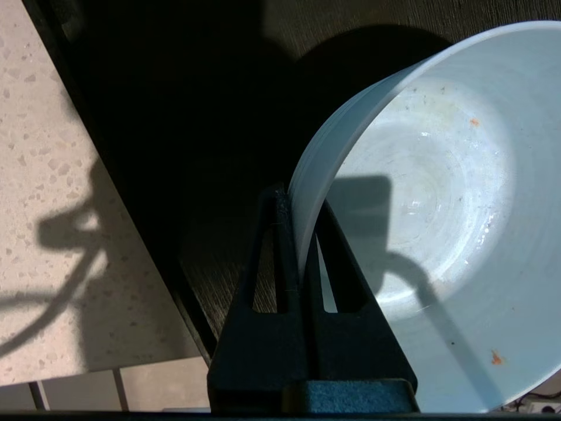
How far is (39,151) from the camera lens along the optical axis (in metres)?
0.151

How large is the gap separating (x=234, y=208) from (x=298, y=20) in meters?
0.083

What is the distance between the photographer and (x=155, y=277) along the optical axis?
0.173 metres

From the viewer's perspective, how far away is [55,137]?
0.151 meters

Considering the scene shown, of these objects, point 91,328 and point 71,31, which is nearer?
point 71,31

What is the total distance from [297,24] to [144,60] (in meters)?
0.064

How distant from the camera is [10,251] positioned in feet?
0.519

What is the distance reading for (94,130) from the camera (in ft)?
0.497

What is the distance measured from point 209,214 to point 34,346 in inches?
4.15

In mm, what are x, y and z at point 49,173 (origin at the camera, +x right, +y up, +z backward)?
(-97, 15, -154)

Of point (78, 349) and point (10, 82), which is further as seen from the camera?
point (78, 349)

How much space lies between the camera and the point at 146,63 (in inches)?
5.85

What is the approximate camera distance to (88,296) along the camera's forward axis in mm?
171

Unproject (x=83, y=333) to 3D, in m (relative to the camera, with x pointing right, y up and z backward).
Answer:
(-0.094, -0.059, -0.174)

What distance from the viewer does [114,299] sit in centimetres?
17.3

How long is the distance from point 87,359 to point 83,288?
3.8 cm

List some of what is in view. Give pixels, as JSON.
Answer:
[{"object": "dish", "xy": [468, 205]}]
